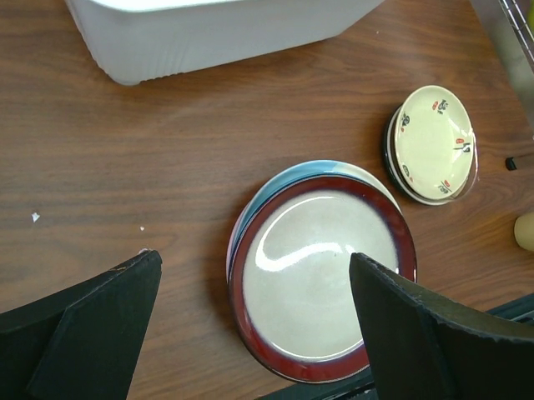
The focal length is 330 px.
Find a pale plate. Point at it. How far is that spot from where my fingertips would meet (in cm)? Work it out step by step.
Where the fingertips would meet: pixel (254, 256), depth ~ 14.8 cm
Pale plate: pixel (435, 137), depth ~ 45.5 cm
Ahead = object depth - fingertip depth = 45.5 - 14.8 = 30.7 cm
Right of the fingertips ~ 23.7 cm
Down from the fingertips ~ -11.7 cm
Distance = sqrt(ahead**2 + right**2 + down**2) = sqrt(30.7**2 + 23.7**2 + (-11.7)**2) = 40.5 cm
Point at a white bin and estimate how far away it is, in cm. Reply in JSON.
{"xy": [139, 41], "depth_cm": 21.6}
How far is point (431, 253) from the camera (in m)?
0.47
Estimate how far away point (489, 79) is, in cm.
56.3
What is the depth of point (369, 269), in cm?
11.9
